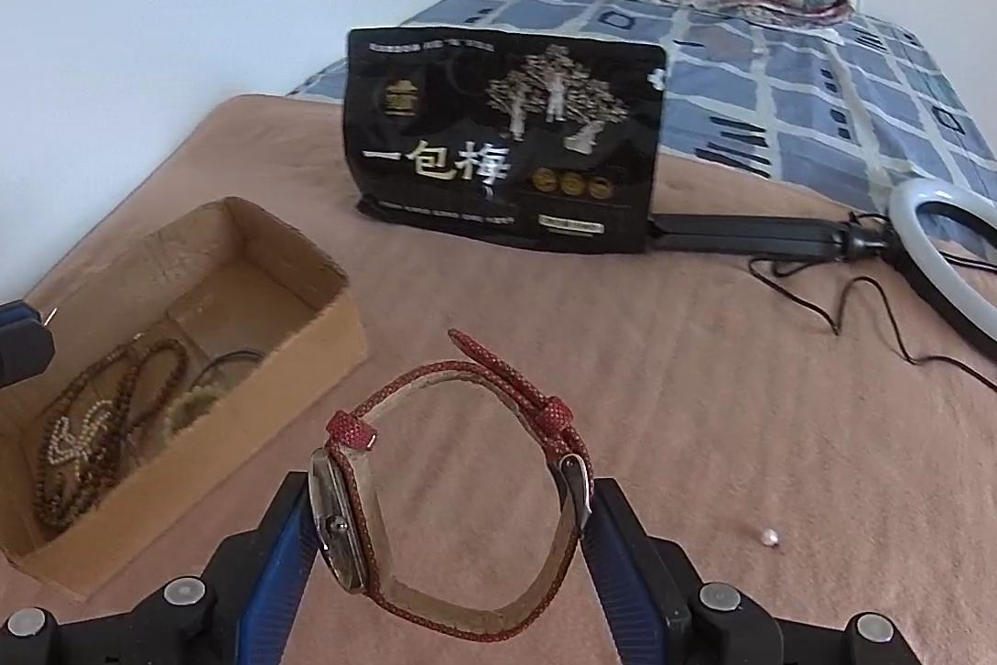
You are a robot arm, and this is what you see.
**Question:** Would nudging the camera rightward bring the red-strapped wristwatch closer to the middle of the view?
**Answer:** no

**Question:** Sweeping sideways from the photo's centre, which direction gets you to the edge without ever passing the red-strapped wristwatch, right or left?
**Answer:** right

